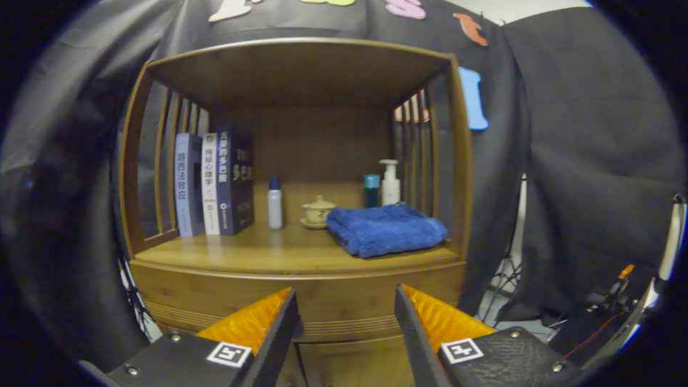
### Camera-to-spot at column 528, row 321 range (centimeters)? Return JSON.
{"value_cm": 77.6}

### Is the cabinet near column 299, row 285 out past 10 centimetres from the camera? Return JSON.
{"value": true}

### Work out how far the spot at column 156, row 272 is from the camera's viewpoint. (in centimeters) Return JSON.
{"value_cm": 25.6}

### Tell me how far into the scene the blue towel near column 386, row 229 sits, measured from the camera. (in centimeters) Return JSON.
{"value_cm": 35.1}

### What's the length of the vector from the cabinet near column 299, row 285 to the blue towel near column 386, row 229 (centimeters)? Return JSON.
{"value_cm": 15.9}

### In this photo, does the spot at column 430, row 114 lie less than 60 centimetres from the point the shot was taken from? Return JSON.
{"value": true}

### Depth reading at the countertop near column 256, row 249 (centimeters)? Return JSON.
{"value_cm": 38.0}

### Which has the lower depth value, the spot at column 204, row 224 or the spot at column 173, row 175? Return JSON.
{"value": "spot at column 173, row 175"}

